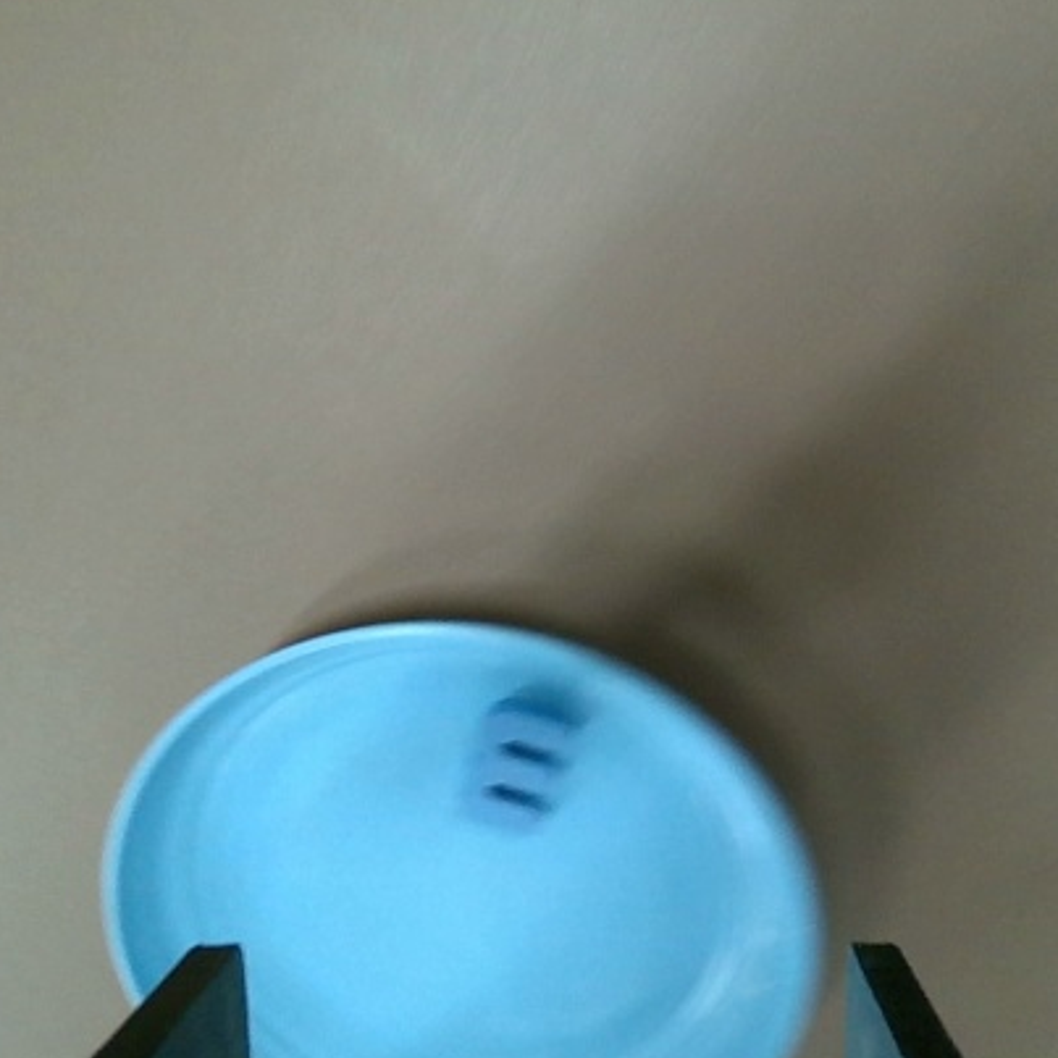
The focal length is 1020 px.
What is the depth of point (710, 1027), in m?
0.305
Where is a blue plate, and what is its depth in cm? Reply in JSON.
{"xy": [510, 886], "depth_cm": 30.1}
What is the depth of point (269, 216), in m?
0.241
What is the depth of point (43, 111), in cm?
23.5
